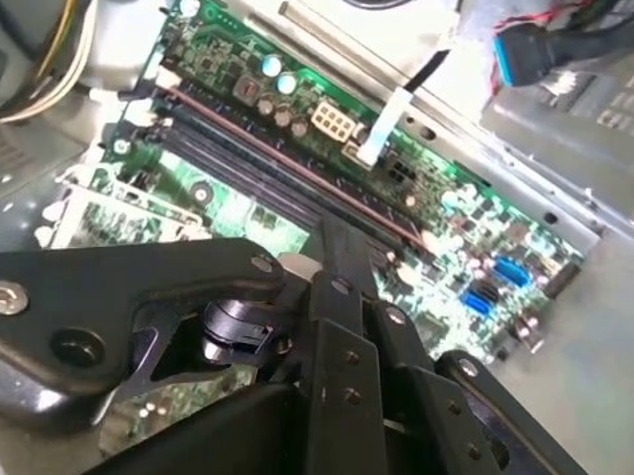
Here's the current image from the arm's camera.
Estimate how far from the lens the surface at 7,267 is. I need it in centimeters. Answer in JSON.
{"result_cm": 7.4}

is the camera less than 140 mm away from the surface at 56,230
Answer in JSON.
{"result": false}

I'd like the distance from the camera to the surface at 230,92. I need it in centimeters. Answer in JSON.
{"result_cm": 24.8}

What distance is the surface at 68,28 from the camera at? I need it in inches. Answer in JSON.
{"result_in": 9.4}

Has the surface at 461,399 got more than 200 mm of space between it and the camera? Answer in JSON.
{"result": false}

